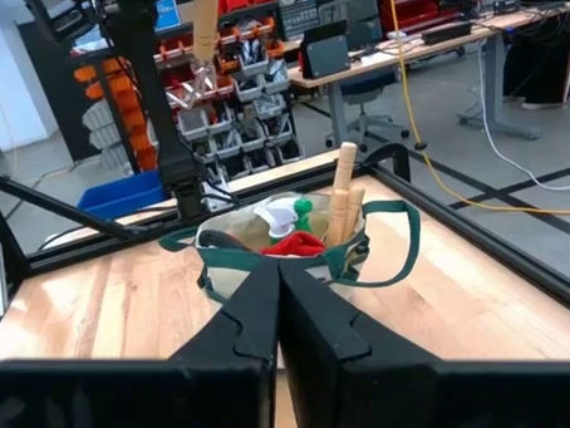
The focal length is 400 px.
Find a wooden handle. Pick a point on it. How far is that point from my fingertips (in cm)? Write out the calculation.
Where the fingertips would meet: pixel (273, 274), depth ≈ 10.9 cm
Wooden handle: pixel (348, 152), depth ≈ 43.4 cm
Forward = object depth − fingertip depth = 43.4 − 10.9 = 32.5 cm
Right of the fingertips ≈ 11.2 cm
Down from the fingertips ≈ -7.6 cm
Distance = √(forward² + right² + down²) = √(32.5² + 11.2² + (-7.6)²) = 35.2 cm
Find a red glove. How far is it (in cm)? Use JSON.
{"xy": [303, 246], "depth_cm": 39.1}
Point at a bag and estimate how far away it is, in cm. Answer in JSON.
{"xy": [230, 262], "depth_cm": 40.3}
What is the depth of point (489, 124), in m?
2.904
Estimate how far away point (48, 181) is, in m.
4.589
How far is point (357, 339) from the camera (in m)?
0.062
